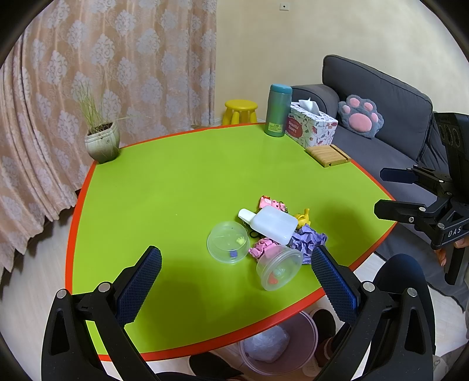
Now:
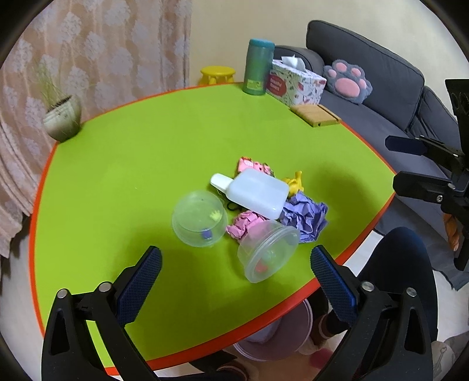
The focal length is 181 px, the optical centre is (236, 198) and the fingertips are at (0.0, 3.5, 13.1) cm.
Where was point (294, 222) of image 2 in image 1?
[300, 248]
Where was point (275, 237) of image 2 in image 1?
[283, 255]
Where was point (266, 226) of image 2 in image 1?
[279, 249]
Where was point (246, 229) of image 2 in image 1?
[263, 250]
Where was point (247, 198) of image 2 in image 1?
[265, 228]
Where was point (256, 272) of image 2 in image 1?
[269, 283]
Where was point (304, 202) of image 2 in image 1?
[309, 232]
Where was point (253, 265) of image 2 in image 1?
[266, 277]
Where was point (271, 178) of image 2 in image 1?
[285, 213]
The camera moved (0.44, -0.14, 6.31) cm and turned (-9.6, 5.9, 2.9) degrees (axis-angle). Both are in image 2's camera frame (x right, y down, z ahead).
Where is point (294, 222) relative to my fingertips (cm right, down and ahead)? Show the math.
In image 1: (300, 248)
Lens distortion: too large to triangulate
Depth by eye: about 17.6 cm
Right of the camera: about 5.9 cm
Down from the camera: about 2.5 cm
From the fingertips = (right, down, depth) - fingertips = (5.9, 2.5, 17.6) - (0.0, 3.5, 13.1) = (5.9, -1.0, 4.5) cm
Would closing now pinch that exact spot? no
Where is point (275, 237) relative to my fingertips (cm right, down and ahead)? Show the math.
In image 1: (283, 255)
Lens distortion: too large to triangulate
Depth by eye: about 13.0 cm
Right of the camera = (x - centre x) * depth / focal length = (275 - 236) * 13.0 / 181 = 2.8 cm
Down from the camera = (y - centre y) * depth / focal length = (237 - 198) * 13.0 / 181 = 2.8 cm
From the fingertips = (right, down, depth) - fingertips = (2.8, 2.8, 13.0) - (0.0, 3.5, 13.1) = (2.8, -0.7, -0.1) cm
Would closing now pinch that exact spot? maybe
